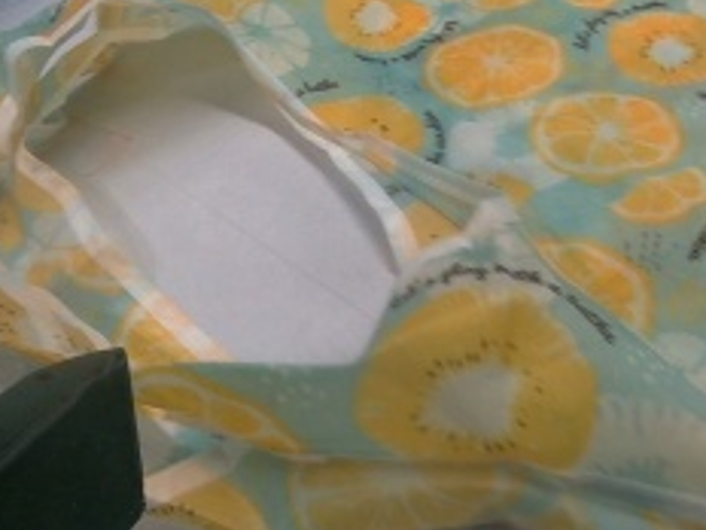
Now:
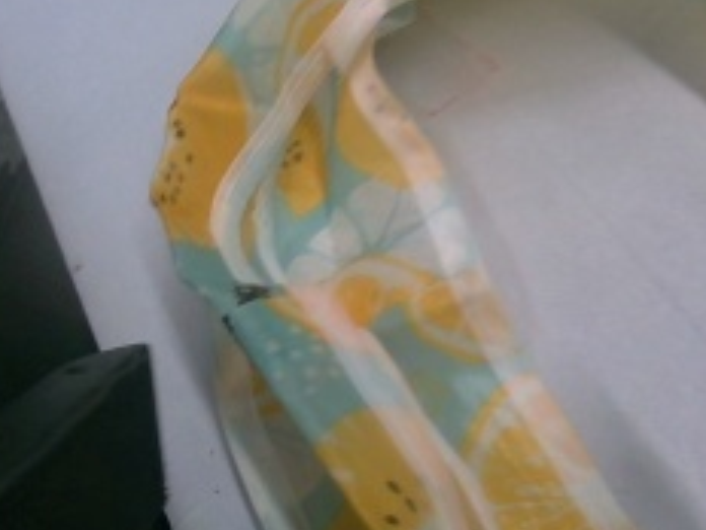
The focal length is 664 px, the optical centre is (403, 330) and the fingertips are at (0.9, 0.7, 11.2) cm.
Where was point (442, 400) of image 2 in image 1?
[99, 317]
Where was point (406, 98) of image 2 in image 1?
[62, 166]
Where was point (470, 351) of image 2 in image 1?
[112, 286]
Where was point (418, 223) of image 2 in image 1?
[66, 223]
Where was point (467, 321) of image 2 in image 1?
[103, 267]
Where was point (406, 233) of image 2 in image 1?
[60, 231]
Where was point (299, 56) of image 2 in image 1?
out of view
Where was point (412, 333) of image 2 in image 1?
[72, 284]
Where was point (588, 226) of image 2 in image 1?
[188, 206]
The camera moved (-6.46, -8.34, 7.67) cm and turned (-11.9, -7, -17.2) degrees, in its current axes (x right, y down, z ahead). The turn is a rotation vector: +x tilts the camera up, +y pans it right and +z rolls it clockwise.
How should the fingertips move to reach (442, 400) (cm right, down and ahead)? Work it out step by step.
Same point in image 1: (99, 317)
Lens distortion: small
Corrected for the turn = (99, 317) rotated by (11.9, 7, 17.2) degrees = (219, 104)
Disparity in y = 104 - 400 = -296 px
Pixels from centre = 104 - 330 = -226 px
Depth = (focal length * move down - pixels from centre * move ahead) / disparity = (664 * (-8.34) - (-226) * 7.67) / (-296) = (-5537.76 - (-1733.42)) / (-296) = -3804.34 / (-296) = 12.9 cm
Right of the camera = (x - centre x) * depth / focal length = (442 - 403) * 12.9 / 664 = 0.8 cm
Down from the camera = (y - centre y) * depth / focal length = (400 - 330) * 12.9 / 664 = 1.4 cm
Offset = (right, down, depth) - fingertips = (0.8, 1.4, 12.9) - (0.9, 0.7, 11.2) = (-0.1, 0.7, 1.7) cm
Would closing now pinch that exact spot? maybe
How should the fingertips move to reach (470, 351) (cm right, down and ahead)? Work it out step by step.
Same point in image 1: (112, 286)
Lens distortion: small
Corrected for the turn = (112, 286) rotated by (11.9, 7, 17.2) degrees = (238, 76)
Disparity in y = 76 - 351 = -275 px
Pixels from centre = 76 - 330 = -254 px
Depth = (focal length * move down - pixels from centre * move ahead) / disparity = (664 * (-8.34) - (-254) * 7.67) / (-275) = (-5537.76 - (-1948.18)) / (-275) = -3589.58 / (-275) = 13.1 cm
Right of the camera = (x - centre x) * depth / focal length = (470 - 403) * 13.1 / 664 = 1.3 cm
Down from the camera = (y - centre y) * depth / focal length = (351 - 330) * 13.1 / 664 = 0.4 cm
Offset = (right, down, depth) - fingertips = (1.3, 0.4, 13.1) - (0.9, 0.7, 11.2) = (0.4, -0.3, 1.9) cm
Would closing now pinch that exact spot? no
